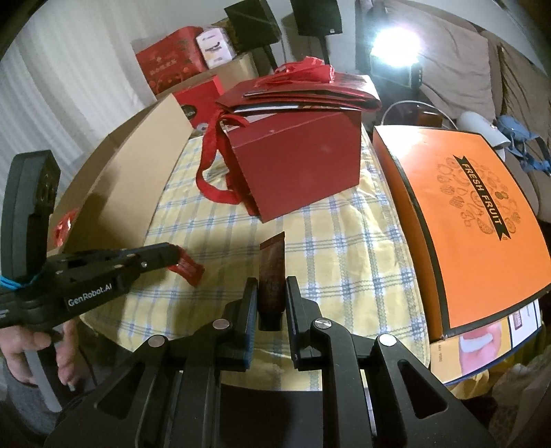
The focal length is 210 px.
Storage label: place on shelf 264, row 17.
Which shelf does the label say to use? Shelf 264
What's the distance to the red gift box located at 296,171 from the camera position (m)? 0.187
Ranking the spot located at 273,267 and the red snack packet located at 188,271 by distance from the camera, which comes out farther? red snack packet
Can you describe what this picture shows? A black gripper reaches over a table with a checked cloth, where there are red boxes, an orange carton and a small red item, while a hand holds another black device at the left.
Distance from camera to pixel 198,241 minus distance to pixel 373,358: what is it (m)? 0.181
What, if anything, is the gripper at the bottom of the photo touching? A thin, dark, upright object
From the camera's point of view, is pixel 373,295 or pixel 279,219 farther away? pixel 279,219
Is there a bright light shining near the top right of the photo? Yes, a bright white light is shining there.
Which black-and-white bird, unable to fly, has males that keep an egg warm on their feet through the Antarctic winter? It is the emperor penguin.
